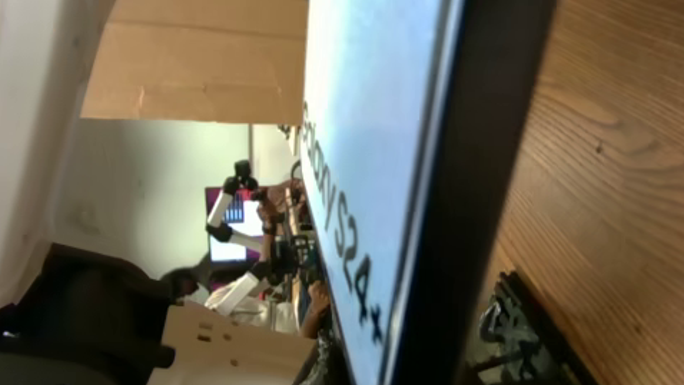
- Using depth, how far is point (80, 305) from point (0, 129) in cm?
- about 10.4 cm
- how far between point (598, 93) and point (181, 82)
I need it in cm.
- about 63.4 cm
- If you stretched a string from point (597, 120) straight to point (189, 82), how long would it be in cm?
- about 62.6 cm
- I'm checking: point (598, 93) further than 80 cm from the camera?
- nope
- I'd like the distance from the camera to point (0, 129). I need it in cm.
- about 19.2 cm
